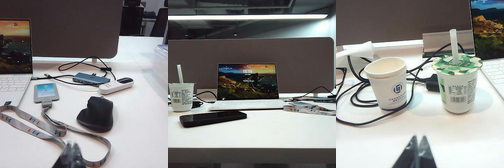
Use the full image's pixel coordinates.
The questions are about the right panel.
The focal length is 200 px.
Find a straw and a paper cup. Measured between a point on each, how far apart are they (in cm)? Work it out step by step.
Straw: at (454, 47), depth ≈ 34.2 cm
Paper cup: at (387, 82), depth ≈ 35.2 cm
Gap in the image plane ≈ 13.2 cm
Depth gap = 35.2 - 34.2 = 1.0 cm
Total distance = √(gap in the image plane² + depth gap²) = √(13.2² + 1.0²) = 13.2 cm
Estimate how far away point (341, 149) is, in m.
0.317
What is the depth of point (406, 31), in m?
0.735
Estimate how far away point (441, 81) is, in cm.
35.0
